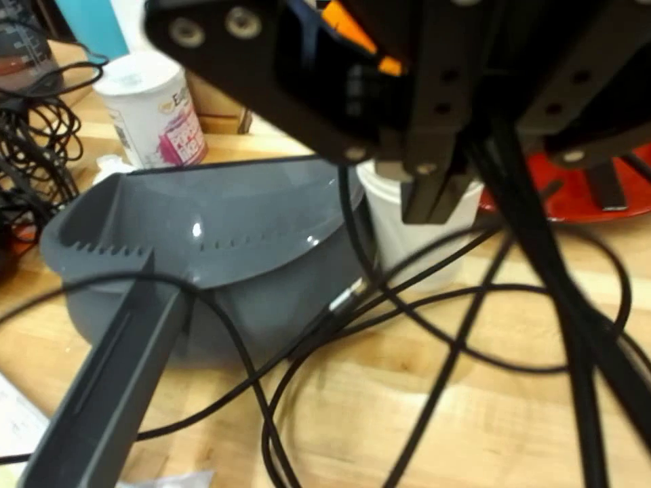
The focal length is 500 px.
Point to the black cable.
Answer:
(526,209)

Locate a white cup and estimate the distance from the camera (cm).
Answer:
(422, 237), 31.1 cm

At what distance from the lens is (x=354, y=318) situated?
331mm

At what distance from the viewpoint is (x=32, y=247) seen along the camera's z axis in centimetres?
41.6

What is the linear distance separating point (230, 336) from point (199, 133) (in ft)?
0.89

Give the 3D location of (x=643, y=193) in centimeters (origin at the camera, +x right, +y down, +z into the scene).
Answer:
(24.0, -3.8, 37.8)

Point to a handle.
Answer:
(124,379)

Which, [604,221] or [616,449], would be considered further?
[604,221]

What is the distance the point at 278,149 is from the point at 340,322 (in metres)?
0.25

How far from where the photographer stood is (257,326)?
0.29m

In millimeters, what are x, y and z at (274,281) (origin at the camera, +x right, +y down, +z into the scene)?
(-29, 21, 283)

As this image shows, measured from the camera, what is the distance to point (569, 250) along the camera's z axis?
1.233ft

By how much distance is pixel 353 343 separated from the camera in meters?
0.33

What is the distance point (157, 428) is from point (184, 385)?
0.03 m

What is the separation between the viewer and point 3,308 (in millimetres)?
380

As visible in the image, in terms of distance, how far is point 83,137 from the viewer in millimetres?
551

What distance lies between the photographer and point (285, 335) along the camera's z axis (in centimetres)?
29.6
